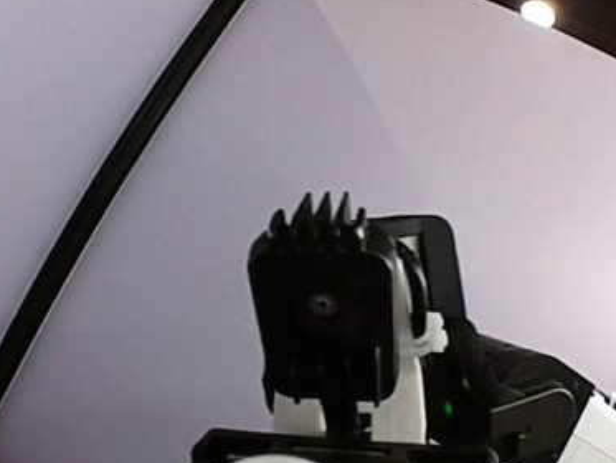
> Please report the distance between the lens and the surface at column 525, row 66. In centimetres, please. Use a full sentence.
Relative to the camera, the surface at column 525, row 66 sits at a depth of 72.4 cm.
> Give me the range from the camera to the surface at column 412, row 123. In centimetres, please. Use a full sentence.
The photo places the surface at column 412, row 123 at a depth of 73.6 cm.
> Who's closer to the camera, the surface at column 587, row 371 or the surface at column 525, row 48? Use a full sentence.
For the surface at column 587, row 371 versus the surface at column 525, row 48, closer to the camera is the surface at column 587, row 371.
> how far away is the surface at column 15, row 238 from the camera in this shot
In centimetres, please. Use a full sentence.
The camera depth at the surface at column 15, row 238 is 68.6 cm.
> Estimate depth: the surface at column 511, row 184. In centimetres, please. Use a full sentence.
From the lens, the surface at column 511, row 184 is about 68.7 cm away.
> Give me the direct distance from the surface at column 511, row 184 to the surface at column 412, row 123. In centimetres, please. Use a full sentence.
The distance from the surface at column 511, row 184 to the surface at column 412, row 123 is 15.2 cm.
